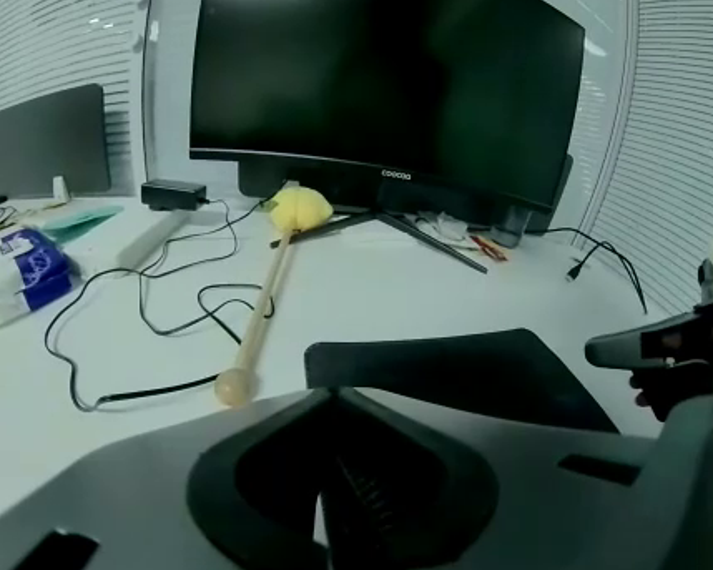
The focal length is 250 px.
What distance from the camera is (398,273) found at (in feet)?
1.06

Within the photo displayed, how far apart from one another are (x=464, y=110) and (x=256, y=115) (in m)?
0.29

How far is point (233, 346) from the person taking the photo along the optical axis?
178 mm

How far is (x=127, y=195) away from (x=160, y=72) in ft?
0.91

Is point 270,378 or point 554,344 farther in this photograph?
point 554,344

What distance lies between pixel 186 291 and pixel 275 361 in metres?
0.12

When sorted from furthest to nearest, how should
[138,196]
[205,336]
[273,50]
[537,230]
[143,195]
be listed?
[537,230] > [138,196] > [143,195] > [273,50] > [205,336]

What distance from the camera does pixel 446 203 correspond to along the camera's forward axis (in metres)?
0.53

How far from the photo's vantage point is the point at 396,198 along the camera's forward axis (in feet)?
1.65

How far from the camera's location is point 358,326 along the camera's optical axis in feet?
0.74

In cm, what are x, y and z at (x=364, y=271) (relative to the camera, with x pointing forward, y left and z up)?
(31.1, -1.0, 1.6)

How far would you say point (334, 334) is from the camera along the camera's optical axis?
0.21 m

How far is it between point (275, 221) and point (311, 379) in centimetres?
25.8

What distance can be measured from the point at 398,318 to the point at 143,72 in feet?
2.09

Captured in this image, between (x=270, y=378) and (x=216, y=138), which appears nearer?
(x=270, y=378)

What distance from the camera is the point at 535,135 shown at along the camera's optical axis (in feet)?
1.05

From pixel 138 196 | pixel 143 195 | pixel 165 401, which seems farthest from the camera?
pixel 138 196

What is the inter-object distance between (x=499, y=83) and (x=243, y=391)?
1.550ft

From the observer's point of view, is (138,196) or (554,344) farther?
(138,196)

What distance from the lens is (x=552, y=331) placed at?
275mm

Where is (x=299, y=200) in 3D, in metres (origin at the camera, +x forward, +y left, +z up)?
(0.340, 0.080, 0.122)

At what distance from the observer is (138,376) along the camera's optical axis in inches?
5.24

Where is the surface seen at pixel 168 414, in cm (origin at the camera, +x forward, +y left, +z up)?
(12.1, 11.2, -8.2)
